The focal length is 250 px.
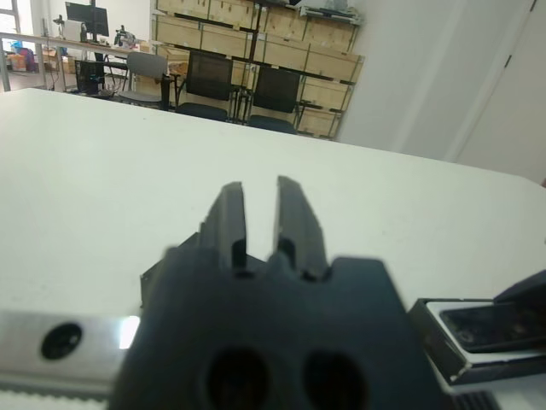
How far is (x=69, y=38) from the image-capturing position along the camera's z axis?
116.16 inches

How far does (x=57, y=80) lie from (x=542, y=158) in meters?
5.15

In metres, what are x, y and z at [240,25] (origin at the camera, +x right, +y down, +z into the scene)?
(-0.200, -2.014, 2.794)

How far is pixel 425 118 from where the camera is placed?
259.1cm

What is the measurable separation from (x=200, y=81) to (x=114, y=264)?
8.997 ft

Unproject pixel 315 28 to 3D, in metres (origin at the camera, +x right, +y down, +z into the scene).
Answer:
(0.665, -2.068, 2.923)

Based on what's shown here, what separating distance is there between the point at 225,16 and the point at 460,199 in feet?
10.44

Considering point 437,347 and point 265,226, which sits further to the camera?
point 265,226

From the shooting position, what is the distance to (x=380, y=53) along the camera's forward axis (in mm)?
2755

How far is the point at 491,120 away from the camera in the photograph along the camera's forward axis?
2.20 metres

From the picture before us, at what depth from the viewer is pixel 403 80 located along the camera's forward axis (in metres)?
2.65

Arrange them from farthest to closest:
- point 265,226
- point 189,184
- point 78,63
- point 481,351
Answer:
1. point 78,63
2. point 189,184
3. point 265,226
4. point 481,351

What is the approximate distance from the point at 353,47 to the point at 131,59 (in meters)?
2.47

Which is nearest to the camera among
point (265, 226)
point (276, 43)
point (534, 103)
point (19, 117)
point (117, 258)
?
point (117, 258)

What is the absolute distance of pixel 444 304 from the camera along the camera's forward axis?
17.1cm

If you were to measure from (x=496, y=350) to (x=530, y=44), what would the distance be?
10.138ft

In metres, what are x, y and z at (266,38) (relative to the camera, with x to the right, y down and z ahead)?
(0.092, -1.822, 2.723)

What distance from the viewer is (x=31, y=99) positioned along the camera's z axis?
0.51 meters

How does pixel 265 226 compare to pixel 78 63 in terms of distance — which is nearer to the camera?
pixel 265 226

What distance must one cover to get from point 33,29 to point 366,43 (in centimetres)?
413.3

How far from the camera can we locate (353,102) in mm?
3033

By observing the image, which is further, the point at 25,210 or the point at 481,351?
the point at 25,210

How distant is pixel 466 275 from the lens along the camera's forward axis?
9.79 inches
